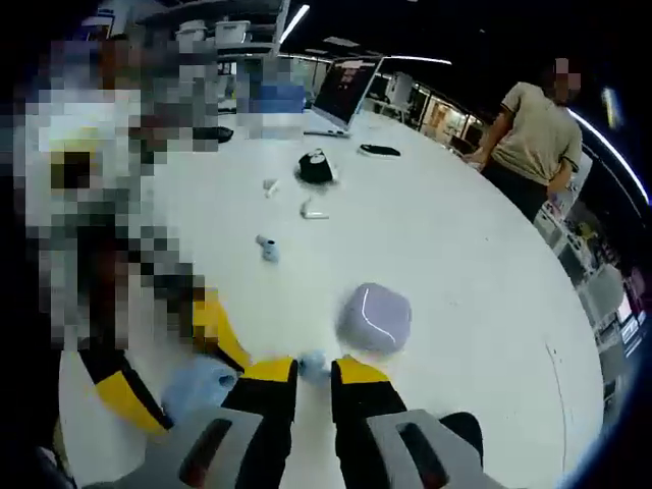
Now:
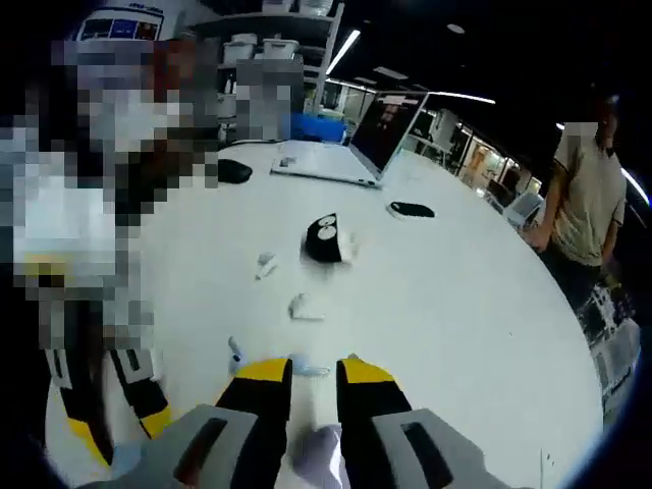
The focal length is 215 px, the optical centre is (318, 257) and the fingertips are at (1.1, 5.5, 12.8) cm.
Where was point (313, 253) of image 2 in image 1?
[308, 178]
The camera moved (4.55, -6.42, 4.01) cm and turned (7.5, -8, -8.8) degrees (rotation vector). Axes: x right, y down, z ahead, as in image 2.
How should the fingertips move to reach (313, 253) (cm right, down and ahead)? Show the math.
In image 1: (308, 178)
Lens distortion: too large to triangulate
Depth ~ 25.3 cm
Right of the camera = (x - centre x) * depth / focal length = (313 - 318) * 25.3 / 215 = -0.6 cm
Down from the camera = (y - centre y) * depth / focal length = (253 - 257) * 25.3 / 215 = -0.5 cm
From the fingertips = (right, down, depth) - fingertips = (-0.6, -0.5, 25.3) - (1.1, 5.5, 12.8) = (-1.7, -6.0, 12.5) cm
If I closed now, would that point be between the fingertips? no
